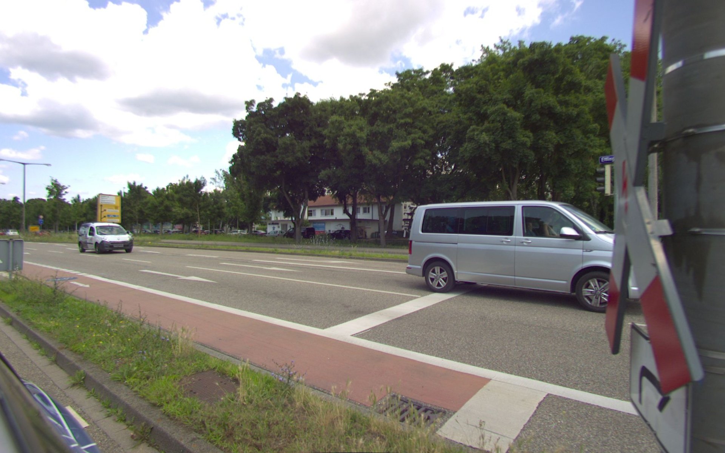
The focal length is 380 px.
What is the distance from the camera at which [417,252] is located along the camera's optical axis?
8469 mm

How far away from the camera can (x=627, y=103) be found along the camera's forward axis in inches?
55.2

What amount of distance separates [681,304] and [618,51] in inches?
291

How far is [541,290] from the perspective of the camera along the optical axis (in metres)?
6.84

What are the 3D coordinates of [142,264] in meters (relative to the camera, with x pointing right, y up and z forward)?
(-8.66, -1.55, 15.20)

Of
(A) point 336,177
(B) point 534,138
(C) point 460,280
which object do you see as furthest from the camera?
(A) point 336,177

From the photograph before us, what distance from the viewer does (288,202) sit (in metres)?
37.8

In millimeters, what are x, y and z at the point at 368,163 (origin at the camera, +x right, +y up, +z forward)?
(796, 4136, 25987)

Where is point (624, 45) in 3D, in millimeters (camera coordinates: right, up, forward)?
(1124, 735, 1582)

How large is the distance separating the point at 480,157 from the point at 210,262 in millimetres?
15803

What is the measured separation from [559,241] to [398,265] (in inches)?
139

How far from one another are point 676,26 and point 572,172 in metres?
25.1

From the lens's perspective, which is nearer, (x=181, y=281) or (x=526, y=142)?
(x=181, y=281)

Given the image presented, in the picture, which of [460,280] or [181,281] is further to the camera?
[181,281]

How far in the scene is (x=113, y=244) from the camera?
22.6 meters

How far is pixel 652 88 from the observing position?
1176 mm

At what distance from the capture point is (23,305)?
6.40 m

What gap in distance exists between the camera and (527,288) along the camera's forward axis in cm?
695

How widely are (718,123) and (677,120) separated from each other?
5.79m

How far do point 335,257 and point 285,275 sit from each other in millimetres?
6073

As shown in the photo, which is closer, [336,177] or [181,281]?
[181,281]

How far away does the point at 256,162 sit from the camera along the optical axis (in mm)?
31404

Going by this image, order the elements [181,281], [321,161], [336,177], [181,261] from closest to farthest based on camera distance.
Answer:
[181,281] → [181,261] → [336,177] → [321,161]
